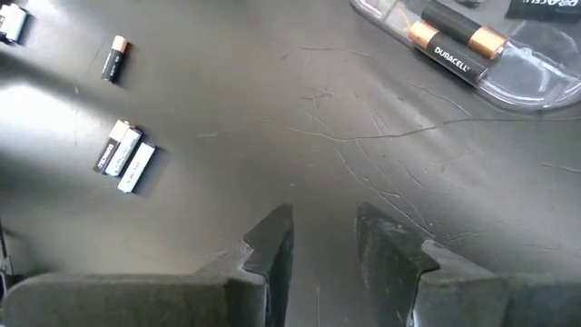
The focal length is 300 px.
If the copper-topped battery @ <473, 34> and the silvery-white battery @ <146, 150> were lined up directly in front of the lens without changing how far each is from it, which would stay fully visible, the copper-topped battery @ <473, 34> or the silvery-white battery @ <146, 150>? the copper-topped battery
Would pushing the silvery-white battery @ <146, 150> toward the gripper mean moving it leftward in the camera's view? no
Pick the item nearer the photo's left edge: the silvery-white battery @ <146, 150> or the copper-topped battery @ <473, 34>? the silvery-white battery
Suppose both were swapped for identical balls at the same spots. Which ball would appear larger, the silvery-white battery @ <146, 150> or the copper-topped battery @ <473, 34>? the copper-topped battery
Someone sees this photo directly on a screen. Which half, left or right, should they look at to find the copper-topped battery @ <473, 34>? right
